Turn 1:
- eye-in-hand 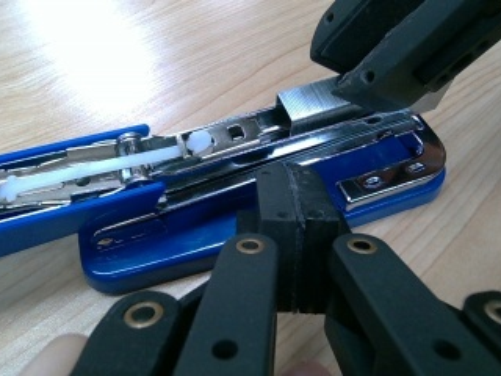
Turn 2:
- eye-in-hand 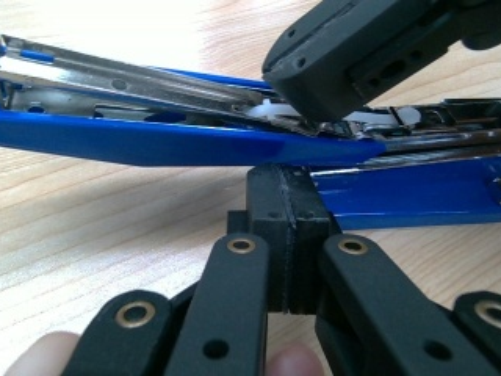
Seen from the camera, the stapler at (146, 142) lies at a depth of 8.7 centimetres.
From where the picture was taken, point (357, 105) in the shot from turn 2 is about 8.8 centimetres away.
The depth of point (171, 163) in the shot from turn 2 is 9.7 centimetres.
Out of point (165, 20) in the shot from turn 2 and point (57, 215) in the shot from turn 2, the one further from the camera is point (165, 20) in the shot from turn 2.
